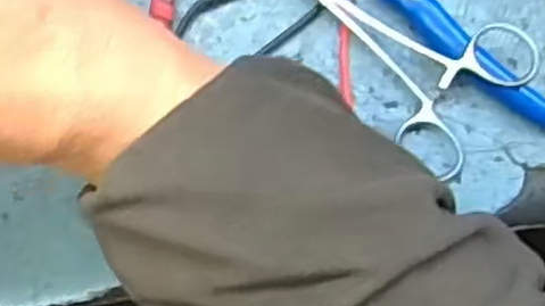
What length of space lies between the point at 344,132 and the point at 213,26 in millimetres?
104

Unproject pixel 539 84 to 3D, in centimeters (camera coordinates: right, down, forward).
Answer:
(11.0, -2.8, 34.8)

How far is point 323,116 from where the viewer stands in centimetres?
27.2

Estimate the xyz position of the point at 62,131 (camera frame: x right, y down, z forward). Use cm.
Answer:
(-5.9, -0.6, 23.2)

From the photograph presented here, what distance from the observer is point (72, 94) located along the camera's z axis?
23.0cm

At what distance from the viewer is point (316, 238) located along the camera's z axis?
250 millimetres

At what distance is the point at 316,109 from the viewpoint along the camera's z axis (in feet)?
0.889

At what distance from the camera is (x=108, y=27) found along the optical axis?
23.9 centimetres

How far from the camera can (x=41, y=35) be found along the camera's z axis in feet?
0.732

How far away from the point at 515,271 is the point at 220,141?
11.0cm

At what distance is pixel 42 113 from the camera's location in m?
0.227

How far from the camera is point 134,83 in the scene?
24.2 centimetres

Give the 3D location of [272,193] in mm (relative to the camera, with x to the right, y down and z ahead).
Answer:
(0, 12, 250)

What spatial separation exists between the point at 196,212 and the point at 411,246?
66 mm

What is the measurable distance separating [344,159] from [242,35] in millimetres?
105

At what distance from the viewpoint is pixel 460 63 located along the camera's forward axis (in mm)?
334

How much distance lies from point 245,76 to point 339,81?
3.84 inches

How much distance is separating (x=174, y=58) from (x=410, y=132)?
12.6 centimetres
